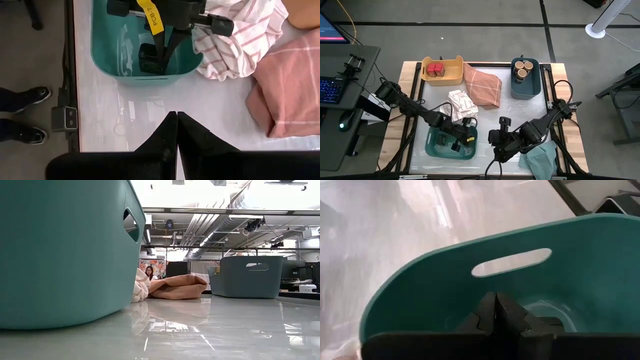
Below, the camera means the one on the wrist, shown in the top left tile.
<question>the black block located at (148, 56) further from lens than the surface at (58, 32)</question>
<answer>No</answer>
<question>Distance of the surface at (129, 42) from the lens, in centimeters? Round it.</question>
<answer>40 centimeters or so.</answer>
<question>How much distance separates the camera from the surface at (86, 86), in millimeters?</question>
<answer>370 millimeters.</answer>
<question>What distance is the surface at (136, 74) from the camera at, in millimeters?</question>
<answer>Its depth is about 384 millimeters.</answer>
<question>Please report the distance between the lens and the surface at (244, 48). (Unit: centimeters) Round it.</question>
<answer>I'd estimate 37 centimeters.</answer>
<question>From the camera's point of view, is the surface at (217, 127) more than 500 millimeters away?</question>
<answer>No</answer>
